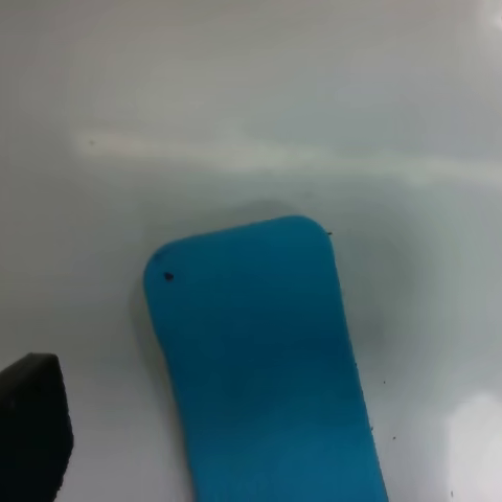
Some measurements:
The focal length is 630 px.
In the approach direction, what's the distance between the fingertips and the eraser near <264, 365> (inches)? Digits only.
1.9
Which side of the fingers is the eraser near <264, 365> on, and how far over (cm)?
left: 1.8
